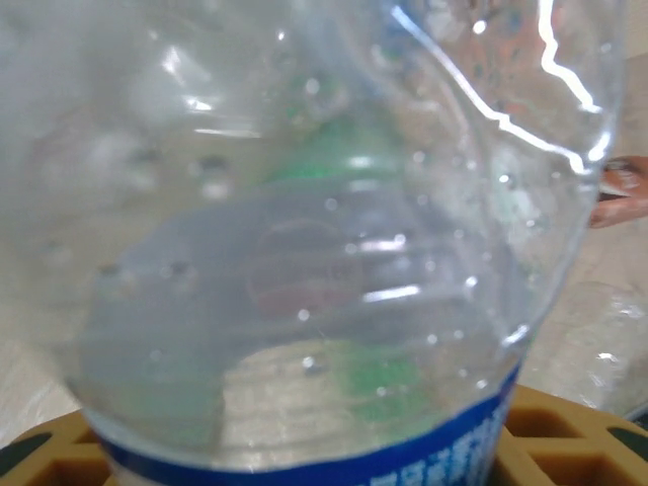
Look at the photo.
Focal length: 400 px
> distance from camera to the point at x=634, y=128 (inches)?
17.5
> Range to the point at x=633, y=270 (inches)?
16.8
> How far is the point at x=633, y=270 away from the point at x=562, y=365 (inches)?
6.4
> How far into the scene is the point at x=643, y=305, counting from the camera (inches)?
17.1
